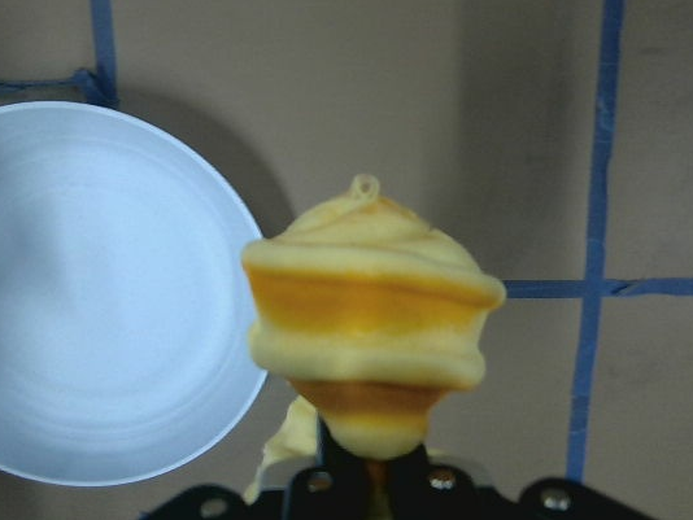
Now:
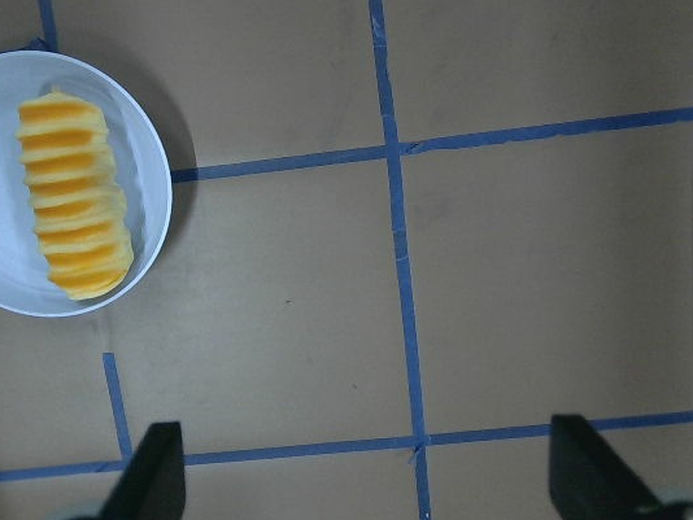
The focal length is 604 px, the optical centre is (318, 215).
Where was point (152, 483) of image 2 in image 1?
on the gripper
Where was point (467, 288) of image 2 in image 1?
[658, 476]
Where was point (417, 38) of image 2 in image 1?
[658, 136]
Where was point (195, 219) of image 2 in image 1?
hidden
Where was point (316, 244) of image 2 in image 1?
[461, 402]
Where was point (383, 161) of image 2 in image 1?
[578, 301]
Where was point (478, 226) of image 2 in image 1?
[689, 399]
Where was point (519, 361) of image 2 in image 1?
out of view
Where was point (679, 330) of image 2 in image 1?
out of view
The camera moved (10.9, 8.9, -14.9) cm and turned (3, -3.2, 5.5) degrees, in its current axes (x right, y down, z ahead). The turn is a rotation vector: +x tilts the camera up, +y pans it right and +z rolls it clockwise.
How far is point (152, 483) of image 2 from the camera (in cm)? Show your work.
Same point in image 1: it moves with the camera, so can't triangulate
Depth ≈ 12.0 cm
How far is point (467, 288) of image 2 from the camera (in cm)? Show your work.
Same point in image 1: (658, 476)
Lens distortion: small
Corrected for the turn = (658, 476) rotated by (-3, 3.2, -5.5) degrees = (740, 487)
Shift in x = 740 − 467 = 273 px
Pixels from centre = 740 − 318 = 422 px
Depth = (focal length × move right − pixels from centre × move ahead) ÷ shift = (604 × 10.9 − 422 × (-14.9)) ÷ 273 = (6583.6 − (-6287.8)) ÷ 273 = 12871.4 ÷ 273 = 47.1 cm
